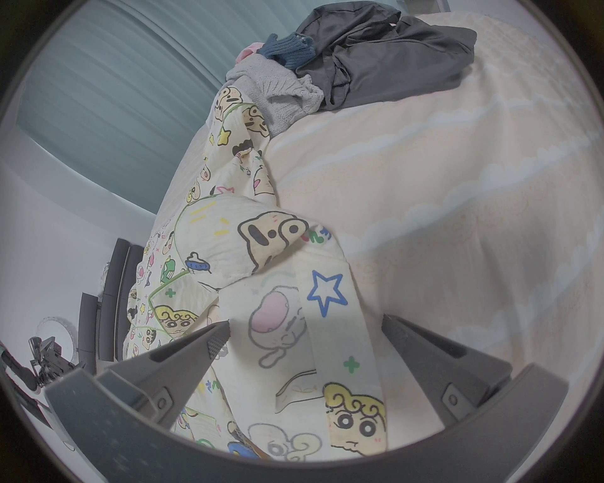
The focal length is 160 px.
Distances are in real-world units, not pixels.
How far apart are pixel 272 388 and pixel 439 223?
0.140 meters

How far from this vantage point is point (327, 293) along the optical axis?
0.305 feet

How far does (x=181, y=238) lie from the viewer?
0.090 meters

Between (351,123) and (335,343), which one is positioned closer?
(335,343)

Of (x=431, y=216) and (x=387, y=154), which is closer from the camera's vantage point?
(x=431, y=216)

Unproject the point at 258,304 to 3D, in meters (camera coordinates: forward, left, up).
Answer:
(0.101, 0.028, -0.041)

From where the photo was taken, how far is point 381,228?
0.301ft

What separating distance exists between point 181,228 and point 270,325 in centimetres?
8.4

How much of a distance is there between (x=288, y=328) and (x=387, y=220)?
0.089 meters

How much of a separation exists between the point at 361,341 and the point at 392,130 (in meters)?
0.158

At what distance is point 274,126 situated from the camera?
0.621 feet

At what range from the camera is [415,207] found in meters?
0.085

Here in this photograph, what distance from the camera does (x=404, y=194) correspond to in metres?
0.091

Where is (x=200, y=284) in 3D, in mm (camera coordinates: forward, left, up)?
(109, 77, -33)

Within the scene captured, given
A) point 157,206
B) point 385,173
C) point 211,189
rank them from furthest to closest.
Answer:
point 157,206 > point 211,189 > point 385,173

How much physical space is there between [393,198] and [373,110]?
11.4 cm

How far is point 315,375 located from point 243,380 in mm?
51

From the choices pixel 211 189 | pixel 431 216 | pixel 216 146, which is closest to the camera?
pixel 431 216

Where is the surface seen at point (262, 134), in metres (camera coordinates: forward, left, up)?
(0.191, 0.053, 0.144)

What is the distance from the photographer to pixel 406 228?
8.4cm

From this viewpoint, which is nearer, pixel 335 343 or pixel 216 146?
pixel 335 343

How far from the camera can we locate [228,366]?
10.7 centimetres

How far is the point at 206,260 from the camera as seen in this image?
0.096m
